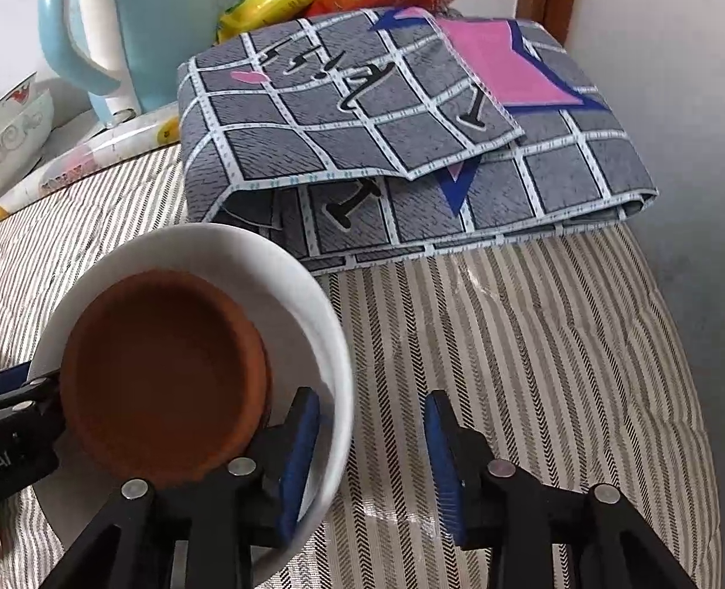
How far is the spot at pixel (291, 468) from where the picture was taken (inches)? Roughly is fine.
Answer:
around 3 inches
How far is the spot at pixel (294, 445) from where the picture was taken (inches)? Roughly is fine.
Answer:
around 3 inches
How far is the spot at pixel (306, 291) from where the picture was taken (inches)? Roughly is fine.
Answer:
around 4 inches
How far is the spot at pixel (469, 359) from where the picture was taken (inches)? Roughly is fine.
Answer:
around 6 inches
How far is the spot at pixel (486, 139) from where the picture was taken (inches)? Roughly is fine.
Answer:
around 7 inches
